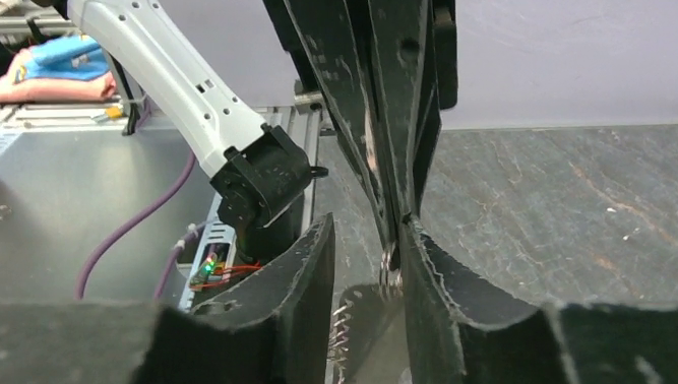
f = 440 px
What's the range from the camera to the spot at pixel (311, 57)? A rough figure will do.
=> I'd estimate 15 centimeters.
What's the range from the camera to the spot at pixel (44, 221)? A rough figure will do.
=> I'd estimate 57 centimeters.
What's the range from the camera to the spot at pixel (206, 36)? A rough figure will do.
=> I'd estimate 67 centimeters.
